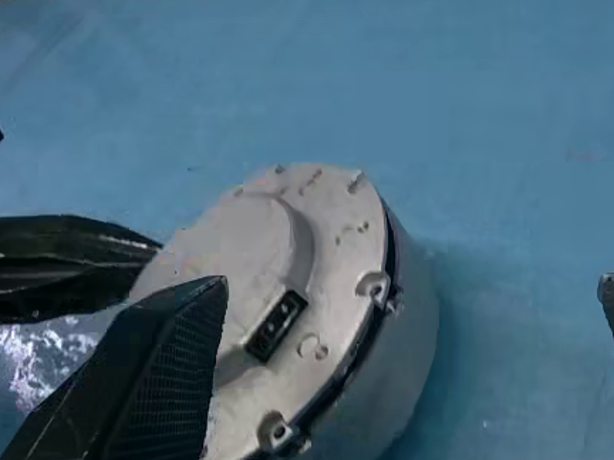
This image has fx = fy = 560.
Is it the surface at (407, 163) or the motor housing seen at (385, 372) that's farther from the camera? Use a full sentence.
Given the surface at (407, 163) and the motor housing seen at (385, 372), the farther one from the lens is the surface at (407, 163).
Is it the surface at (6, 85) or the surface at (53, 423) that's farther from the camera? Use a full sentence.
Given the surface at (6, 85) and the surface at (53, 423), the farther one from the lens is the surface at (6, 85).
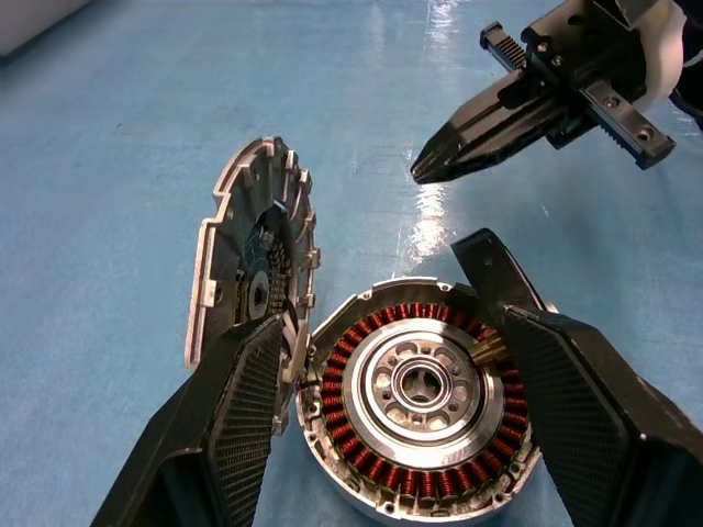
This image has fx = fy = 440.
Is it the motor housing seen at (417, 389) or the surface at (309, 100) that's farther from the camera? Use a full sentence.
Given the motor housing seen at (417, 389) and the surface at (309, 100), the farther one from the lens is the surface at (309, 100).
Is it the surface at (421, 99) or the surface at (392, 306) that's farther from the camera? Use a full sentence.
Given the surface at (421, 99) and the surface at (392, 306), the farther one from the lens is the surface at (421, 99).
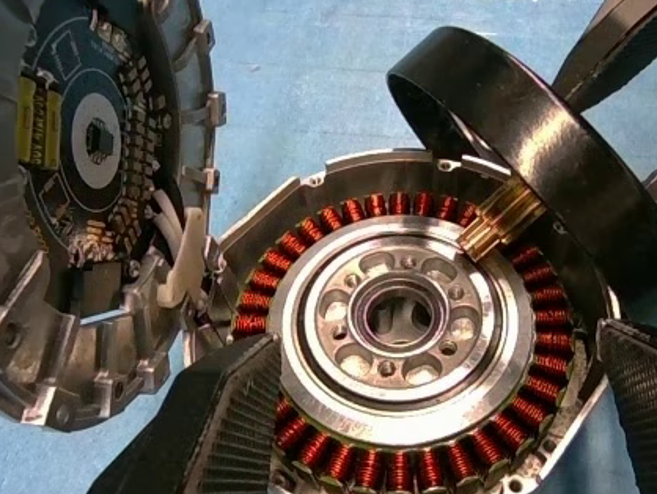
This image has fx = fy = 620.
Is it the motor housing seen at (407, 354) or the lid seen at (38, 148) that's farther from the camera? Use a full sentence.
Given the motor housing seen at (407, 354) and the lid seen at (38, 148), the farther one from the lens is the motor housing.
Is it the surface at (176, 181) or the surface at (236, 7) that's farther from the camera? Use a full sentence.
Given the surface at (176, 181) and the surface at (236, 7), the farther one from the lens is the surface at (236, 7).
